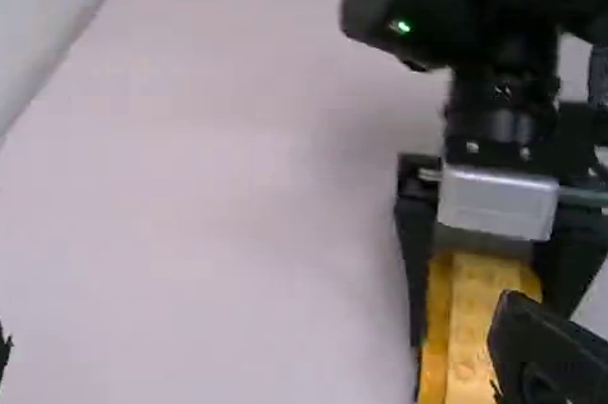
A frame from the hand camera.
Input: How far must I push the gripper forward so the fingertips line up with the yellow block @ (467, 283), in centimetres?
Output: 13.0
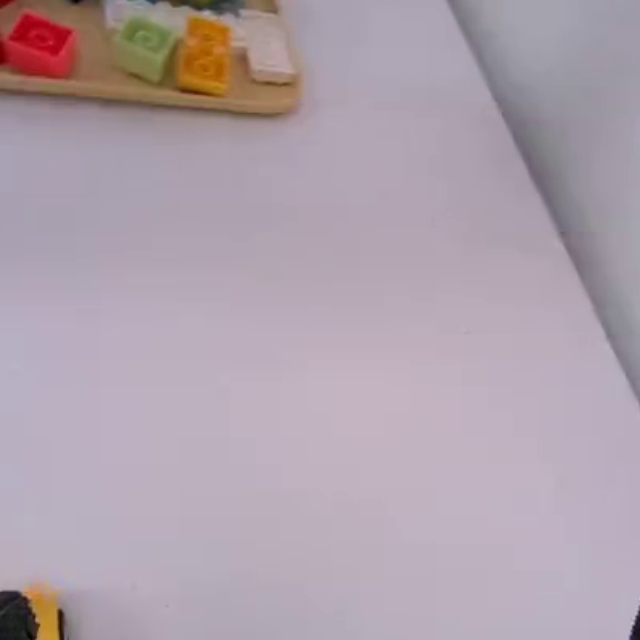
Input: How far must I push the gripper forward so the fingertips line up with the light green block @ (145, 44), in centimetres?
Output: 40.2
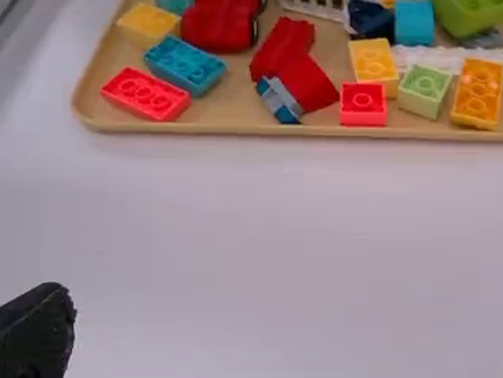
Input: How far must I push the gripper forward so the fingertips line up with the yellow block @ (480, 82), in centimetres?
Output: 30.0
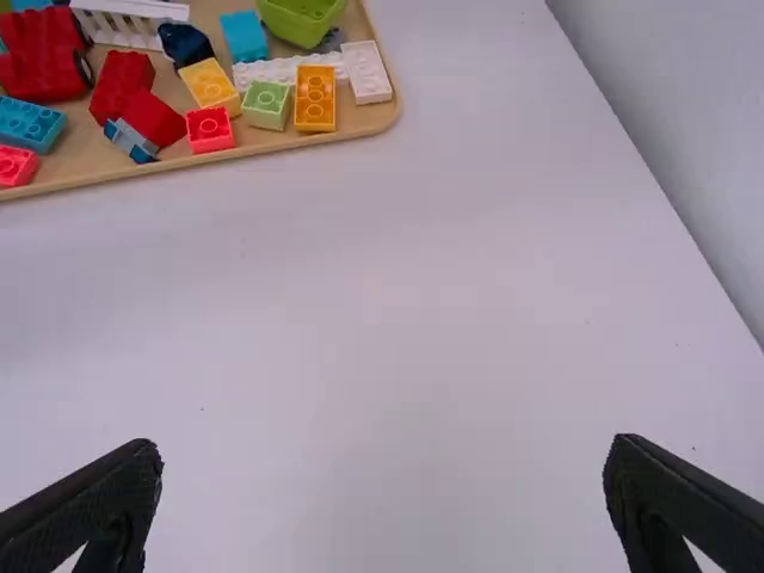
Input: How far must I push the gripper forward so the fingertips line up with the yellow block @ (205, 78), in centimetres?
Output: 34.3
